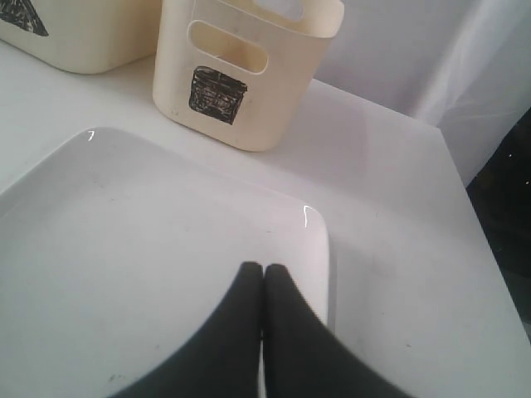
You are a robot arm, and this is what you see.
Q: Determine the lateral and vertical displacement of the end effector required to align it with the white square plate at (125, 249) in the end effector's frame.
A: 0.10 metres left, 0.09 metres down.
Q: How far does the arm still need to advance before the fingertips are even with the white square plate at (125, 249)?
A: About 0.18 metres.
